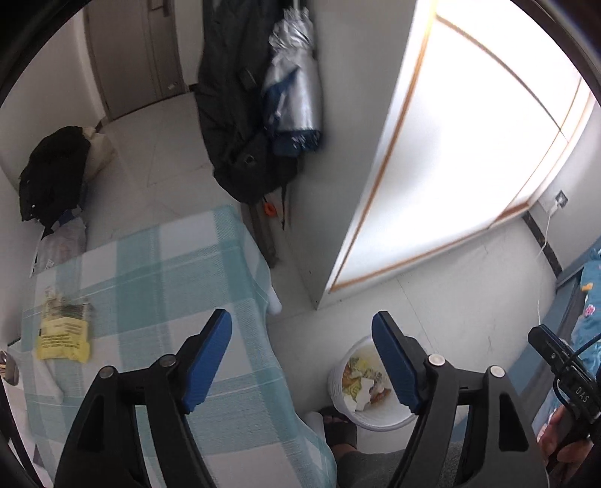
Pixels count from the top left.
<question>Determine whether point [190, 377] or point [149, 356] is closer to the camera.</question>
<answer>point [190, 377]</answer>
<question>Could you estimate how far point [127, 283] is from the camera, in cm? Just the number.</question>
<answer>22.4</answer>
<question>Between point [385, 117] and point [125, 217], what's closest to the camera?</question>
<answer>point [385, 117]</answer>
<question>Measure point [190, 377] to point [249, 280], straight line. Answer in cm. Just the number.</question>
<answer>17.8</answer>
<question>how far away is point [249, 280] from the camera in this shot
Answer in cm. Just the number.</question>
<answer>23.9</answer>
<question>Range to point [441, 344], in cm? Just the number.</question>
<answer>59.5</answer>
